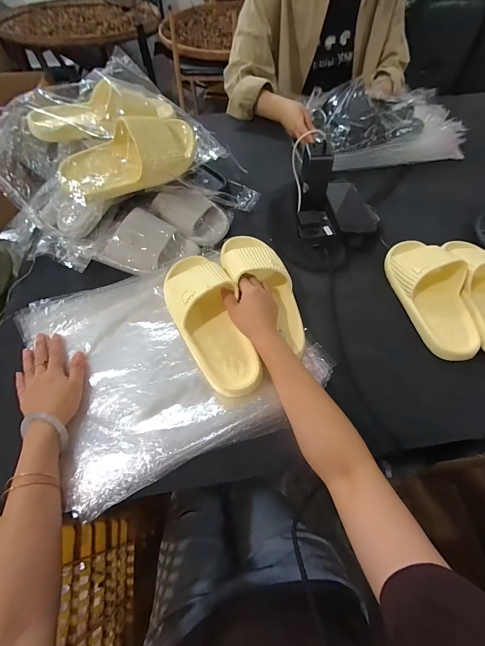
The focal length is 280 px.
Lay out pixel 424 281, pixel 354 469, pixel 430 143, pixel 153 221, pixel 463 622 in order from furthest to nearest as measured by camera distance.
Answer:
pixel 430 143 > pixel 153 221 > pixel 424 281 > pixel 354 469 > pixel 463 622

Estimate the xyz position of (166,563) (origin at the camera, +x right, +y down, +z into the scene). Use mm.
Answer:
(-156, 495, 566)

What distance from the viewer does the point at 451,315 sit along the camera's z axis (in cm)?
46.7

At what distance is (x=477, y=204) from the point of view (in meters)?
1.07

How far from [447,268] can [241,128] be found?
75.3 cm

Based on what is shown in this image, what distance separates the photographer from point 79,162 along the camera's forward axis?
0.51 metres

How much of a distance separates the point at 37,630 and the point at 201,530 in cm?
38.3

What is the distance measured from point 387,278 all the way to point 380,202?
27.7 centimetres

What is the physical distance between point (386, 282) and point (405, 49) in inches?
40.76

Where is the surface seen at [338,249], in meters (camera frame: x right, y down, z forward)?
(0.191, -0.144, 0.557)

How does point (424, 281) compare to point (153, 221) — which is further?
point (153, 221)

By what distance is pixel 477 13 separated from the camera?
40.00 inches

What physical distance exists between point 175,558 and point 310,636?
11.78 inches

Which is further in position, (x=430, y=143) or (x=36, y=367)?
(x=430, y=143)

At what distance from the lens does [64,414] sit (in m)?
0.40

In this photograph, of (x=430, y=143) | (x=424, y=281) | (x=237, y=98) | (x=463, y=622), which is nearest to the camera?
(x=463, y=622)

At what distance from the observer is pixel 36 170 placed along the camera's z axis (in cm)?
52.0

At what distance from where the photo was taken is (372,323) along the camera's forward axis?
1.585 ft

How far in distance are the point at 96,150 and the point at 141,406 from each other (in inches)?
17.72

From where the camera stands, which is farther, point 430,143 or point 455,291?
point 430,143

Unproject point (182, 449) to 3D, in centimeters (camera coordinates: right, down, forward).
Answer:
(-7.9, 16.8, 37.0)

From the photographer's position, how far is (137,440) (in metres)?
0.37

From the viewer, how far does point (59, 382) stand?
42.2 centimetres
